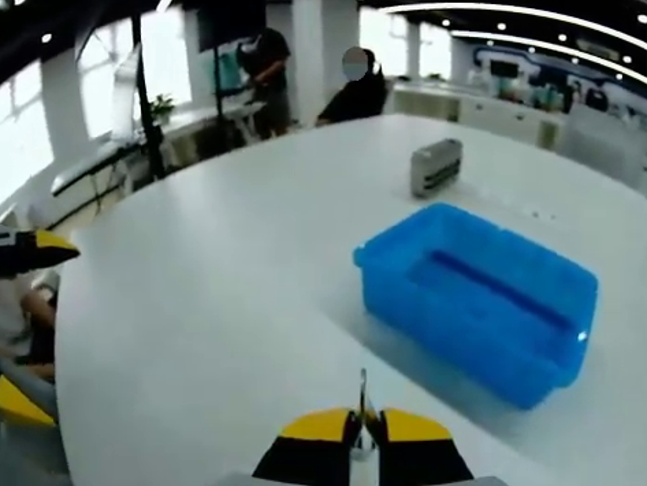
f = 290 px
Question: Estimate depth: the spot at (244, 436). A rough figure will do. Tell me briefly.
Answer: Roughly 15 centimeters from the viewpoint.

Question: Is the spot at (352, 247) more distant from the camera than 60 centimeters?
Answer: no

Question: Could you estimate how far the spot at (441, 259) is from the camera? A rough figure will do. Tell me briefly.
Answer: 27 centimeters from the camera.

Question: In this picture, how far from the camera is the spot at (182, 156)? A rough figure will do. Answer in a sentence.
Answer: I'd say 272 centimeters.

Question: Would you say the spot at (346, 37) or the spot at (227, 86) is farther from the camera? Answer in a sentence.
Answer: The spot at (346, 37), it's more distant.

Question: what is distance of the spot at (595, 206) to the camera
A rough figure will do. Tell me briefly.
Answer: Around 37 centimeters.

